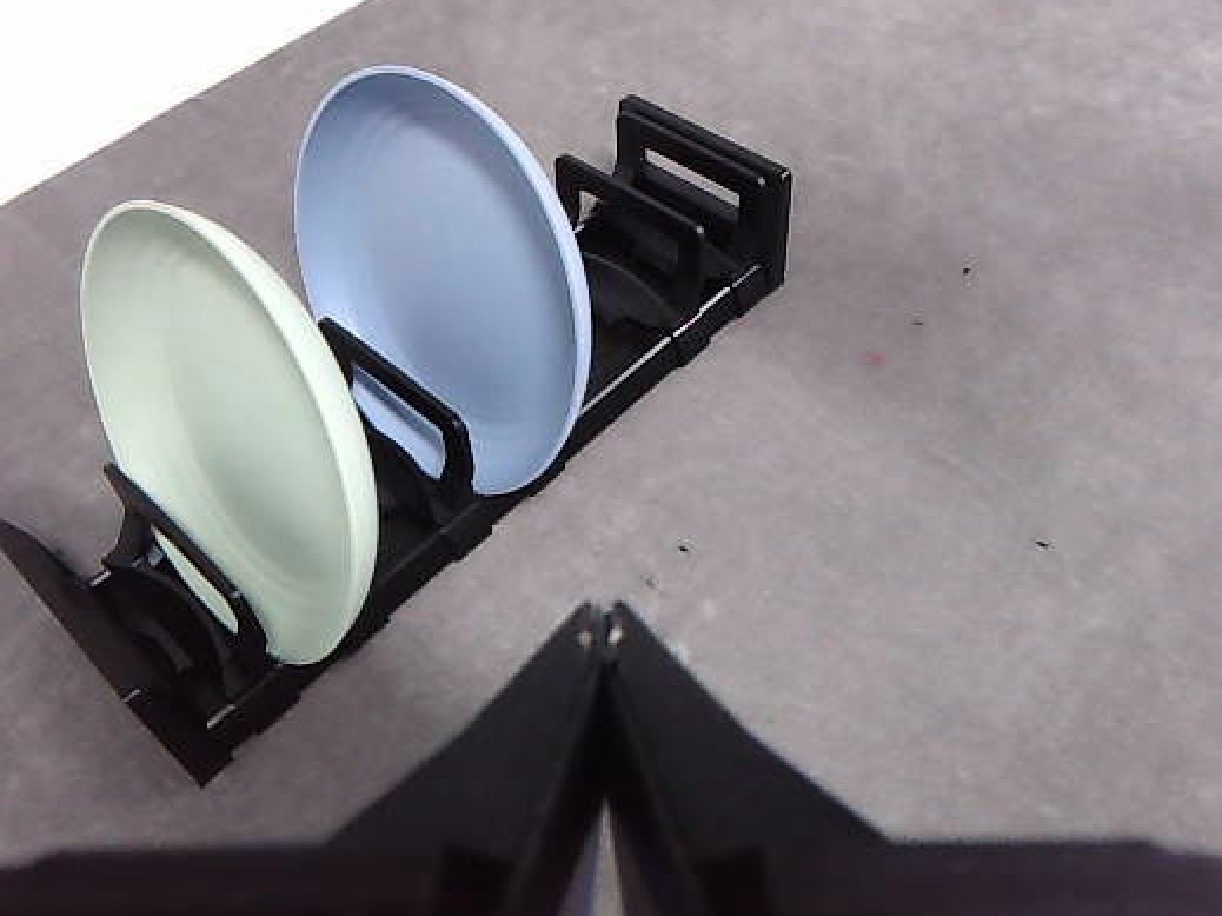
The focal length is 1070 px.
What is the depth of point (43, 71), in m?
0.691
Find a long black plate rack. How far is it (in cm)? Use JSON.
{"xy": [422, 519], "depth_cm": 50.6}
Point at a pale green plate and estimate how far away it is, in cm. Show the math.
Pixel: (234, 429)
Edges: (103, 222), (351, 619)
Apparent span = sqrt((351 - 103)^2 + (619 - 222)^2) = 468 px
Actual span ≈ 19.0 cm
Distance = focal length * actual span / apparent span = 1070 * 19.0 / 468 = 43.4 cm
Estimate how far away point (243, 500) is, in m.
0.479
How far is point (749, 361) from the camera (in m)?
0.578
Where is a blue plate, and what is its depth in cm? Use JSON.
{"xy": [446, 279], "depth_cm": 51.7}
